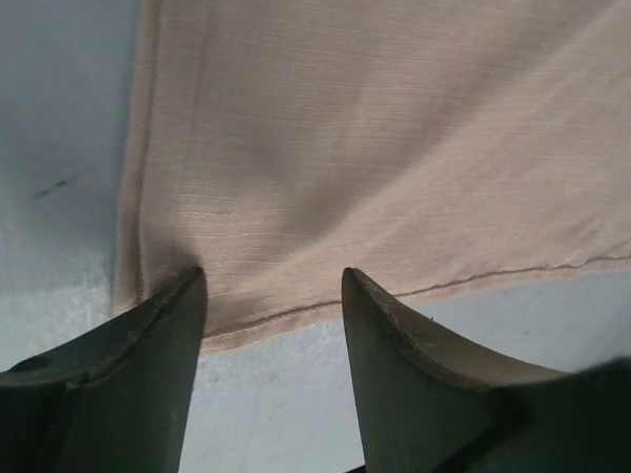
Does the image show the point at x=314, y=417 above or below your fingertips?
below

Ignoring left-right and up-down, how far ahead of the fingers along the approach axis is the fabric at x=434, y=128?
0.043 m

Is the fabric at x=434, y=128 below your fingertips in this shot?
no

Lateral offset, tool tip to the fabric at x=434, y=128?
right: 0.058 m

